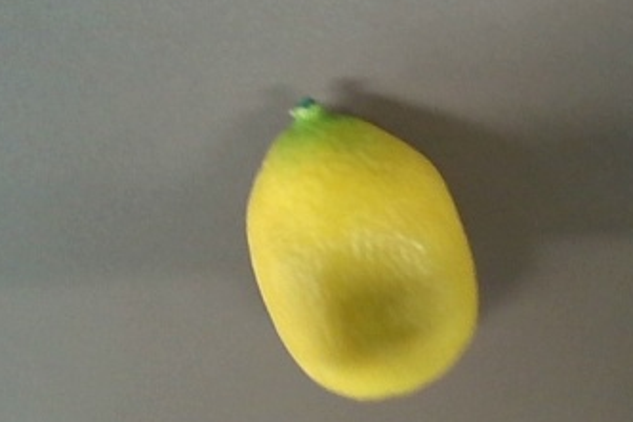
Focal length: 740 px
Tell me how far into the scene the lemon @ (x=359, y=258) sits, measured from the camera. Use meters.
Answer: About 0.190m
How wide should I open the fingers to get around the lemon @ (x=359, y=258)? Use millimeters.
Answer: About 59mm
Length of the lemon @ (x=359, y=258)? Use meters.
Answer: About 0.090m
